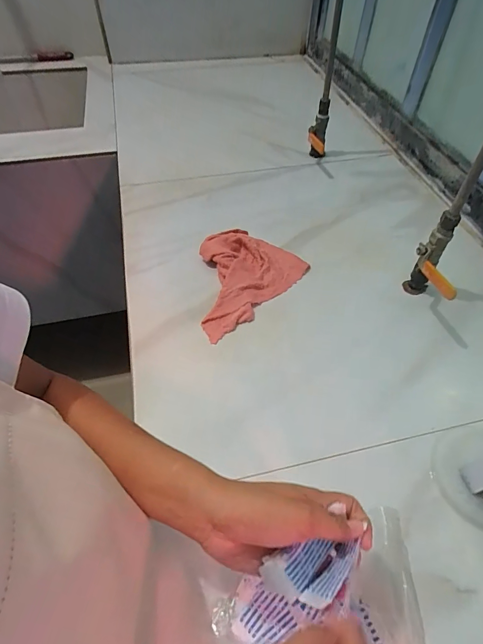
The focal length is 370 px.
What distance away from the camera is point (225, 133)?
3.119 ft

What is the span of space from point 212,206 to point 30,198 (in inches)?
19.82

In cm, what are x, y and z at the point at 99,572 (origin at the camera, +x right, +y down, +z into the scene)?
(-8.1, 14.3, 21.2)

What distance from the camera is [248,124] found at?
1.056m

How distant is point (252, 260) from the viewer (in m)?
0.614

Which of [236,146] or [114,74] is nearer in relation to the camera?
[236,146]

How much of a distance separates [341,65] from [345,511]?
4.097 ft

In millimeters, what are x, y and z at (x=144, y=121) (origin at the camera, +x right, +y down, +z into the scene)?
(-291, -601, 1120)

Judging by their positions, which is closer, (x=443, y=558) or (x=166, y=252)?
(x=443, y=558)

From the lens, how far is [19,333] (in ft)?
0.953

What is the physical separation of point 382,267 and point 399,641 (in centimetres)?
47.8

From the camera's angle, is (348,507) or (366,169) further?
(366,169)

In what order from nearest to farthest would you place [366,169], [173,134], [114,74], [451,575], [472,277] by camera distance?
[451,575], [472,277], [366,169], [173,134], [114,74]

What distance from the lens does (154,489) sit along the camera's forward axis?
0.288 meters

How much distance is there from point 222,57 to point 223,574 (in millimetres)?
1453

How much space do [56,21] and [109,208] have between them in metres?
0.674

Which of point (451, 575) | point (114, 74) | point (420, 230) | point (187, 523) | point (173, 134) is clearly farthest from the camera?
point (114, 74)

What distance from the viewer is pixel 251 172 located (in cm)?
80.5

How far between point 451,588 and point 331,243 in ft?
1.645

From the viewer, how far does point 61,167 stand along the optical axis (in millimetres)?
854

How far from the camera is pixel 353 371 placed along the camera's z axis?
0.496 metres

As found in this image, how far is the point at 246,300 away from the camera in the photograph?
55.1 centimetres

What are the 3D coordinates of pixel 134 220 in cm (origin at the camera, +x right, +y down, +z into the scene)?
(-19.7, -18.7, 68.7)
